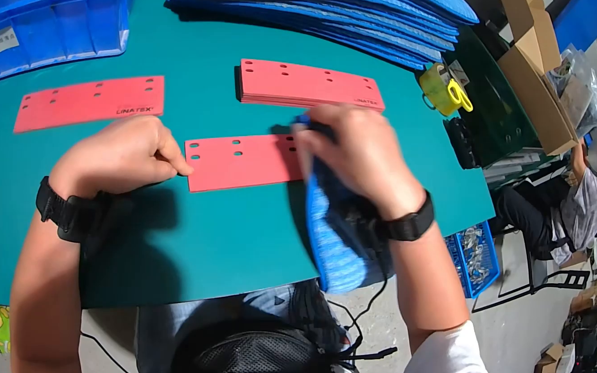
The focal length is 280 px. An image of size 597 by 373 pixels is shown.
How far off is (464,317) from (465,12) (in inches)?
21.32

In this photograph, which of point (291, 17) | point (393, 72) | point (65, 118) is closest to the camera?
point (65, 118)

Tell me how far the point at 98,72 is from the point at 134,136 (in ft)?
0.867

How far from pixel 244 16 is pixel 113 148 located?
0.336 metres

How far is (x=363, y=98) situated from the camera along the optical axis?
39.8cm

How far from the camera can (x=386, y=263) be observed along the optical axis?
0.311 metres

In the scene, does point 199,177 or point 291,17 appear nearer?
point 199,177

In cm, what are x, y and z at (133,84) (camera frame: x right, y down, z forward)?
(-21.0, -13.1, 28.9)

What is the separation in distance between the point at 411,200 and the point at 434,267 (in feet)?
0.250

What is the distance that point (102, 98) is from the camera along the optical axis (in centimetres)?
26.4

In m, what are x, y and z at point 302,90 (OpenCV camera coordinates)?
(0.006, -0.132, 0.361)

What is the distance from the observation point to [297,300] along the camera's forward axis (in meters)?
0.492

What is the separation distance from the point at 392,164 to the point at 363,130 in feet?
0.131

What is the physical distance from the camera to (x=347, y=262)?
29.5cm

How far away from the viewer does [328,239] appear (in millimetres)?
286

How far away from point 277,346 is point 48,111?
0.427m

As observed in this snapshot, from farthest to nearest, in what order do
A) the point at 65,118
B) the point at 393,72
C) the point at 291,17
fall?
the point at 393,72, the point at 291,17, the point at 65,118

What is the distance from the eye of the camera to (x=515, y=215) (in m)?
1.086

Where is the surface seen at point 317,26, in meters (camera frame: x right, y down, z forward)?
(0.036, -0.277, 0.421)

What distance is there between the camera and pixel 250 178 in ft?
1.012

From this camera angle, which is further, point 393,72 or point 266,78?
point 393,72

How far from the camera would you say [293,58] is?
0.450 metres
